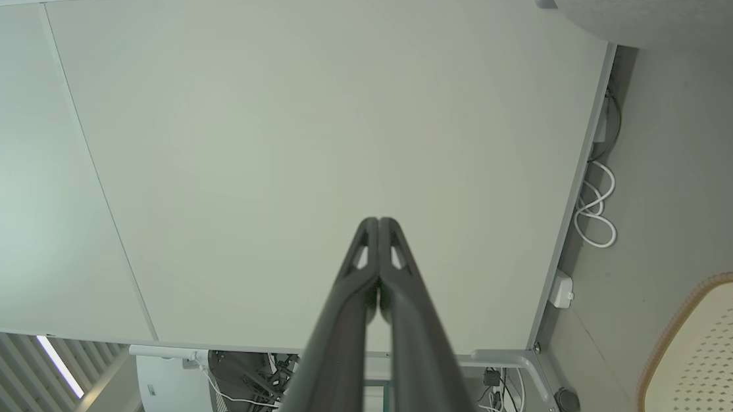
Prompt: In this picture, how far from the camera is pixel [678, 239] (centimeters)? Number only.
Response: 52

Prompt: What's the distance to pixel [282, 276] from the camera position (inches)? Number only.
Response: 35

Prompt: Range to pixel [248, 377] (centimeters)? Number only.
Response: 110

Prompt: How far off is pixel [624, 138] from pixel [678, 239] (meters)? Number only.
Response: 0.25

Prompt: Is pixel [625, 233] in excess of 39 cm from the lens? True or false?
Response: True

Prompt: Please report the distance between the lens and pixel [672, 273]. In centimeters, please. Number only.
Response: 53

